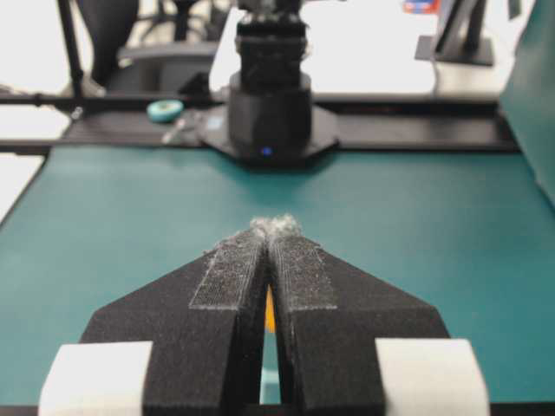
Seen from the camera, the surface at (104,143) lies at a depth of 31.0 in.
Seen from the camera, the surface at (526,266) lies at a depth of 21.9 in.
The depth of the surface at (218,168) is 28.8 in.
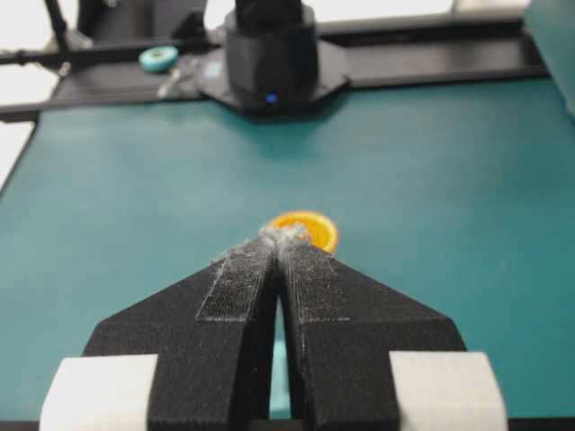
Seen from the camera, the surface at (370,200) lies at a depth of 22.3 in.
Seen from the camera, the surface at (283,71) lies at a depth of 26.3 in.
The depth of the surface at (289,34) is 25.3 in.
